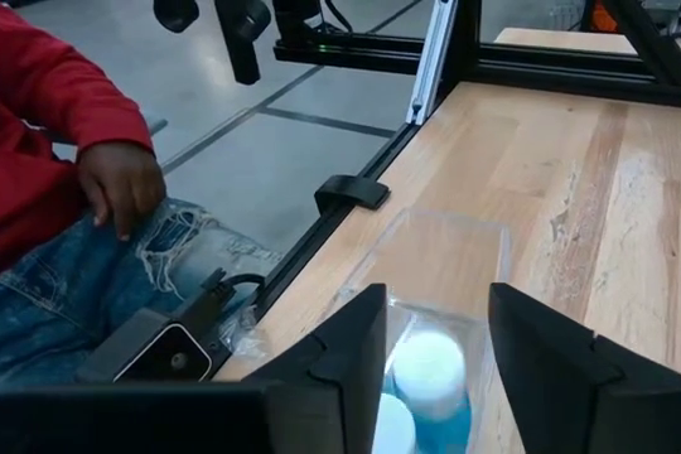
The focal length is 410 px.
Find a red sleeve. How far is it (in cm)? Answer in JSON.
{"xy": [52, 87], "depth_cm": 51.3}
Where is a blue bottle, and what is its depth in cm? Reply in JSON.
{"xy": [439, 396], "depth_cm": 11.5}
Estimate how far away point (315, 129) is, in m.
2.041
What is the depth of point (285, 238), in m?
1.480
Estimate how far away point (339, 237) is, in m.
0.308
